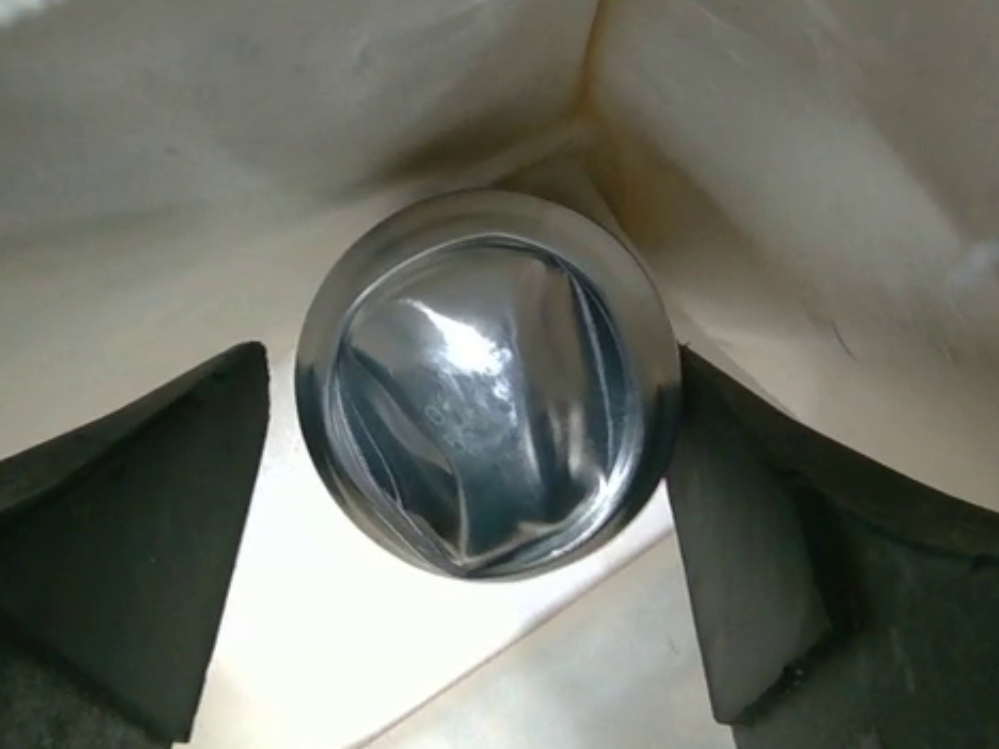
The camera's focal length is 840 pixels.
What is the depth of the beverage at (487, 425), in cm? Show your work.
Physical span ~ 5.4 cm
Opposite edges: (487, 190), (487, 579)
Apparent span = 579 - 190 = 389 px
Distance from the camera = focal length * physical span / apparent span = 840 * 5.4 / 389 = 11.7 cm
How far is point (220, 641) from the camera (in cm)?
27.3
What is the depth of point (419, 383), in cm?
11.4
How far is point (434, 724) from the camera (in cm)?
25.8
